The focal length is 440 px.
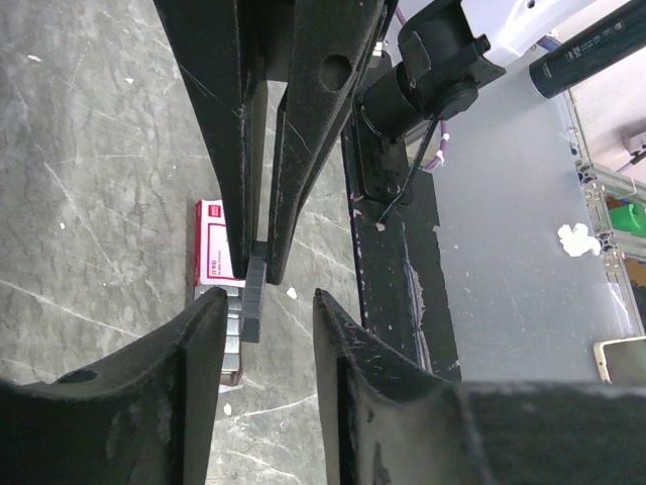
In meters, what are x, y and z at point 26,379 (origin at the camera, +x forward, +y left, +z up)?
(0.244, 0.177, -0.082)

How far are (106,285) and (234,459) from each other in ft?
0.497

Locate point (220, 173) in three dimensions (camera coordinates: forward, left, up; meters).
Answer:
(0.128, 0.031, 0.021)

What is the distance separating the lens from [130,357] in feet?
0.274

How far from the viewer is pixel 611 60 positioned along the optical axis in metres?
0.695

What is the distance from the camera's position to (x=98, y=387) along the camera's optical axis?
6.4cm

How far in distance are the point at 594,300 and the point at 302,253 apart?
501 millimetres

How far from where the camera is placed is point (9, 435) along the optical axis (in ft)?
0.122

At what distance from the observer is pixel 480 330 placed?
1.621 ft

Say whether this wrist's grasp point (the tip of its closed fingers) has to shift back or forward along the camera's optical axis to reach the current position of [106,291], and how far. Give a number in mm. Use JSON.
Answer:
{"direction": "forward", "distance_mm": 136}

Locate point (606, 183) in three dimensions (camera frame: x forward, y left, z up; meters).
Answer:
(0.784, -0.483, 0.101)

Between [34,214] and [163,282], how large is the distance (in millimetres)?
95

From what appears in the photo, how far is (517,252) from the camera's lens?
1.913 feet

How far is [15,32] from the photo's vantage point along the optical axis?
29.6 cm

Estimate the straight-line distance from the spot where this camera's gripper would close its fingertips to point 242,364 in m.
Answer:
0.191

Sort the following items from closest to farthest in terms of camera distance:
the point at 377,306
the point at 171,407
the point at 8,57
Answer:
the point at 171,407 → the point at 8,57 → the point at 377,306

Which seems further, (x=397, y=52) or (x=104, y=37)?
(x=397, y=52)

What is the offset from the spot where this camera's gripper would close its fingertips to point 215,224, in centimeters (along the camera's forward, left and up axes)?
(17.8, 6.3, 3.2)

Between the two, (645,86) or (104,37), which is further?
(645,86)

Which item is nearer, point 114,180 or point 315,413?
point 114,180

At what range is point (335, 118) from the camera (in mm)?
123

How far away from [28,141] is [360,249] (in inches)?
11.38

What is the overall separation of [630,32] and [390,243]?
1.701ft

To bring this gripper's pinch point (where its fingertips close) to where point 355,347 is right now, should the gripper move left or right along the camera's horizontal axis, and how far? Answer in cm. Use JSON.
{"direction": "right", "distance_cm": 2.6}

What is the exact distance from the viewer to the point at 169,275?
0.312 m

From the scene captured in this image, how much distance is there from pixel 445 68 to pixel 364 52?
293mm

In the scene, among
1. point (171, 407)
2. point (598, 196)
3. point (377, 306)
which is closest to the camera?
point (171, 407)
